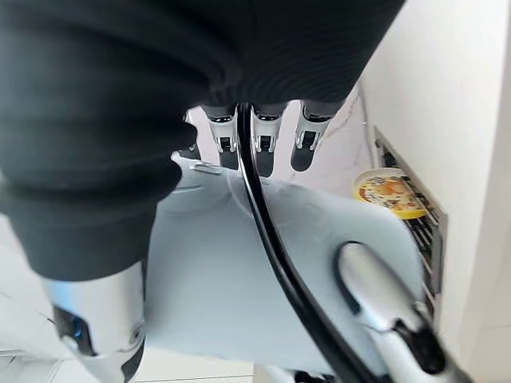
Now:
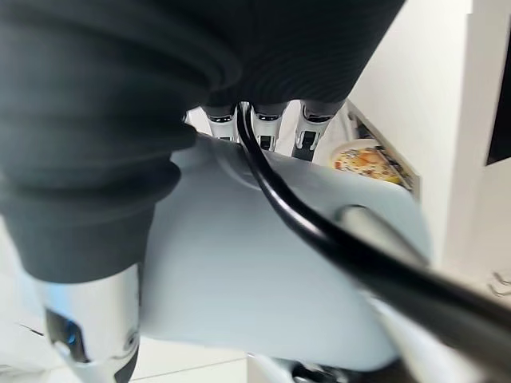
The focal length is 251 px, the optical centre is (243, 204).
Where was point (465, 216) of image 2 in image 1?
[489, 258]
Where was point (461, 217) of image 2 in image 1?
[486, 259]
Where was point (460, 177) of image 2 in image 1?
[487, 220]
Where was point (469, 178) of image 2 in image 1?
[496, 221]
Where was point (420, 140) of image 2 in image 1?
[448, 177]
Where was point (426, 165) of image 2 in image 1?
[453, 203]
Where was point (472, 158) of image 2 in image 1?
[500, 202]
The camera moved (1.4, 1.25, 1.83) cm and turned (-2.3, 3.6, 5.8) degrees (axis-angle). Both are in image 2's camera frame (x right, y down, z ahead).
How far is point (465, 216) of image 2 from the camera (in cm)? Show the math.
Same point in image 1: (489, 258)
Lens distortion: small
Without the rotation = (489, 258) rotated by (2.3, -3.6, -5.8) degrees = (462, 222)
Disparity in y = 222 − 216 = 6 px, too small to triangulate
Depth ≈ 42.2 cm
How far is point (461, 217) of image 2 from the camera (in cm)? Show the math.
Same point in image 1: (486, 259)
Lens distortion: small
Without the rotation = (486, 259) rotated by (2.3, -3.6, -5.8) degrees = (459, 223)
Disparity in y = 223 − 217 = 6 px, too small to triangulate
Depth ≈ 42.5 cm
